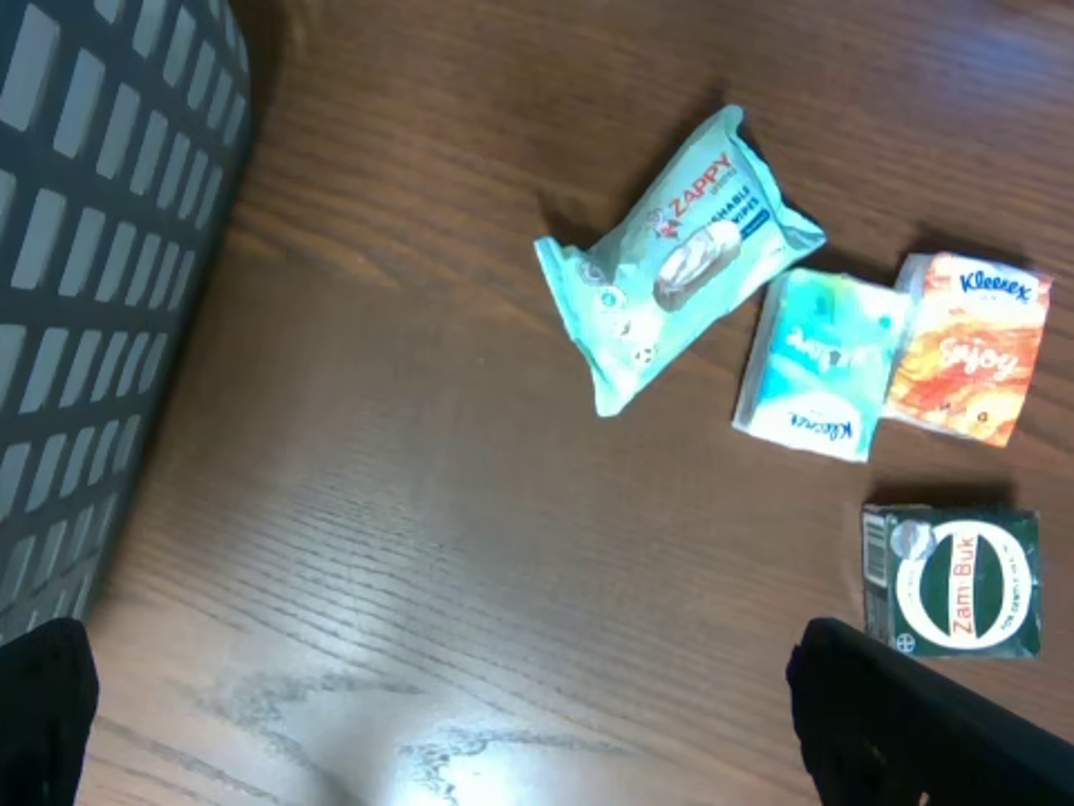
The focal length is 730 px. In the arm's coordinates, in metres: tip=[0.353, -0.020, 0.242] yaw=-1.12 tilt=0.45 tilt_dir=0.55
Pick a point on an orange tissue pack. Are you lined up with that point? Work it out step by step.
Orange tissue pack: at (974, 339)
Where the gripper would land: (458, 471)
Offset right in the image: about 0.213 m
Offset up in the image: about 0.061 m
Image right, in the arm's axes = (cos(yaw), sin(yaw)) = (cos(-1.12), sin(-1.12)) = (0.436, -0.900)
Image up, in the arm's axes = (-sin(yaw), cos(yaw)) = (0.900, 0.436)
Move = offset right * image right + offset up * image up = 0.213 * (0.436, -0.900) + 0.061 * (0.900, 0.436) = (0.148, -0.165) m
New position = tip + move = (0.353, -0.020) + (0.148, -0.165) = (0.501, -0.185) m
Distance to move = sqrt(0.148^2 + (-0.165)^2) = 0.222 m
Lined up (within 0.02 m)? 0.222 >= 0.02, so no
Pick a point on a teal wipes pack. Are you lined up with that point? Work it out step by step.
Teal wipes pack: at (710, 236)
Where the gripper would land: (458, 471)
Offset right in the image: about 0.102 m
Offset up in the image: about 0.102 m
Image right, in the arm's axes = (cos(yaw), sin(yaw)) = (cos(-1.12), sin(-1.12)) = (0.436, -0.900)
Image up, in the arm's axes = (-sin(yaw), cos(yaw)) = (0.900, 0.436)
Move = offset right * image right + offset up * image up = 0.102 * (0.436, -0.900) + 0.102 * (0.900, 0.436) = (0.136, -0.047) m
New position = tip + move = (0.353, -0.020) + (0.136, -0.047) = (0.489, -0.067) m
Distance to move = sqrt(0.136^2 + (-0.047)^2) = 0.144 m
Lined up (within 0.02 m)? 0.144 >= 0.02, so no
